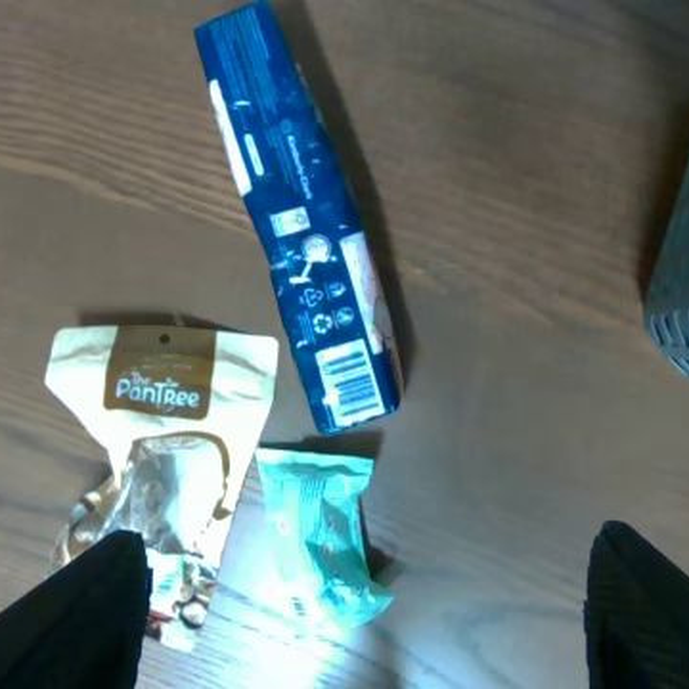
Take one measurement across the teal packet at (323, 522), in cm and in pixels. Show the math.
Actual size ~ 11.4 cm
Edge pixels: (313, 454), (339, 628)
Apparent size = sqrt((339 - 313)**2 + (628 - 454)**2) = 176 px
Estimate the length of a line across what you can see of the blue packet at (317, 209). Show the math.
Actual size ~ 6.1 cm
Edge pixels: (257, 230), (351, 198)
Apparent size = sqrt((351 - 257)**2 + (230 - 198)**2) = 99 px
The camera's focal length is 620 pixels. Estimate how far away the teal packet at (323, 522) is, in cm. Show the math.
Depth = focal length * actual size / apparent size = 620 * 11.4 / 176 = 40.2 cm
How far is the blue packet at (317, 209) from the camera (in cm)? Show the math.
Depth = focal length * actual size / apparent size = 620 * 6.1 / 99 = 38.2 cm
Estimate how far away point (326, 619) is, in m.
0.404
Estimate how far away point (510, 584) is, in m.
0.426
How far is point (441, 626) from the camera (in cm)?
43.1
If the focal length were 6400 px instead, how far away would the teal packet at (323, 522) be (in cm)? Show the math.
Depth = focal length * actual size / apparent size = 6400 * 11.4 / 176 = 414.5 cm
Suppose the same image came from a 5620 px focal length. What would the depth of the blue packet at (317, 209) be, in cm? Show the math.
Depth = focal length * actual size / apparent size = 5620 * 6.1 / 99 = 346.3 cm
